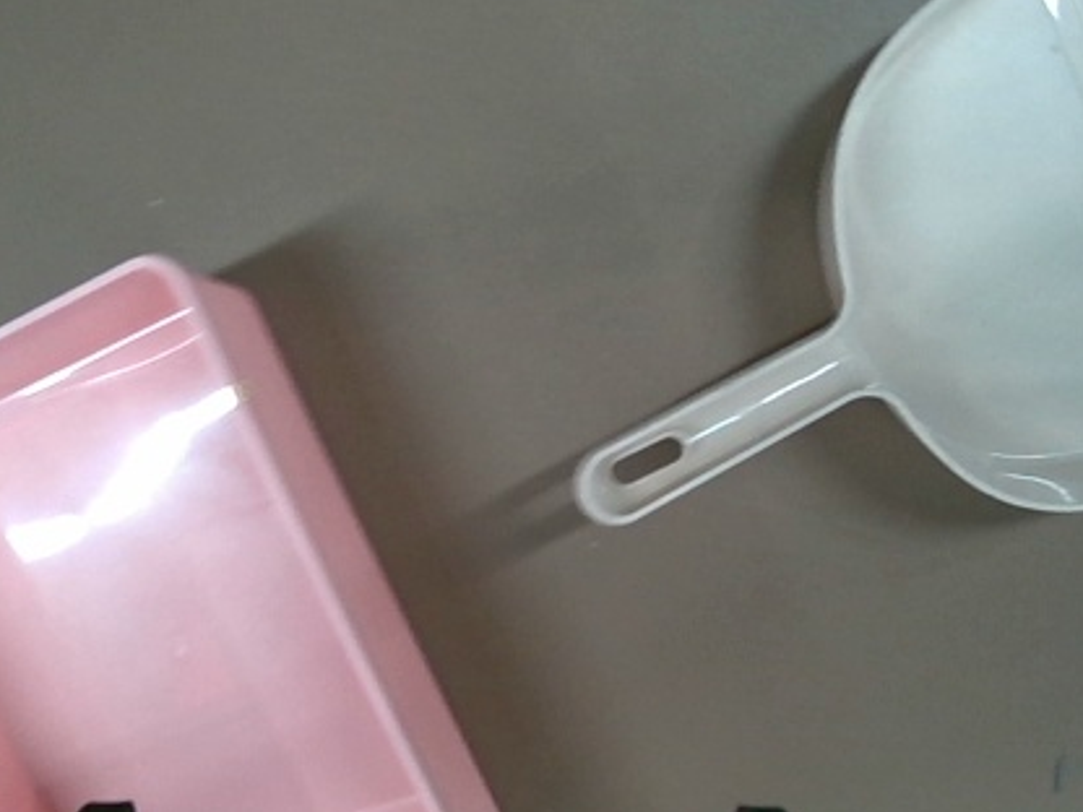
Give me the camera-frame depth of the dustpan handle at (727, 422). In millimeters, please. I'd say 454 mm.
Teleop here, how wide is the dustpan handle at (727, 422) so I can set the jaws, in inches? Best guess: 1.4 in.
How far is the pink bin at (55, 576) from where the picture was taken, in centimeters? Depth: 49.8 cm.
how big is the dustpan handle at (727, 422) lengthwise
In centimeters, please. 14.1 cm or so.
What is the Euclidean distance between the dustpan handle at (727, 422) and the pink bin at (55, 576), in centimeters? It comes to 33.4 cm.
